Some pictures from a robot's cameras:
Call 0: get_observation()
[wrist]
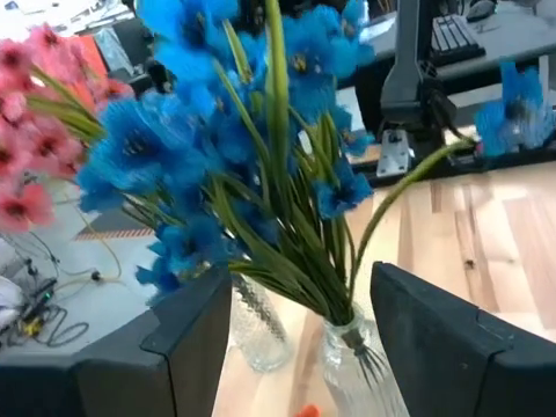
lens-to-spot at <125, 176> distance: 0.12 m
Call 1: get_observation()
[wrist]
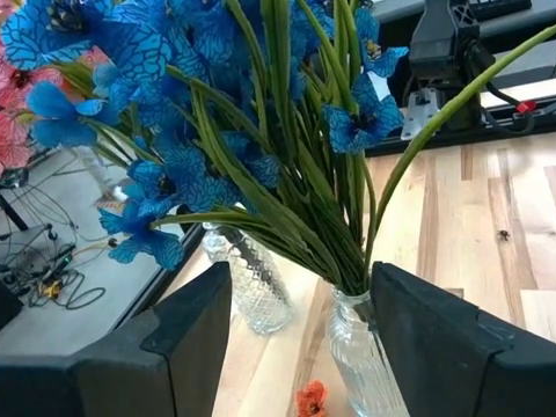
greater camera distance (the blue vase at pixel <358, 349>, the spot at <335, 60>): the blue vase at pixel <358, 349>
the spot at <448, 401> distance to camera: 0.07 m
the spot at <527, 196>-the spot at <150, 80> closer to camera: the spot at <150, 80>
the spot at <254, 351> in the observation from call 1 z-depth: 0.37 m
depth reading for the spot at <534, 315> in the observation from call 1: 0.30 m
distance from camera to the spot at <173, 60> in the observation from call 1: 0.11 m
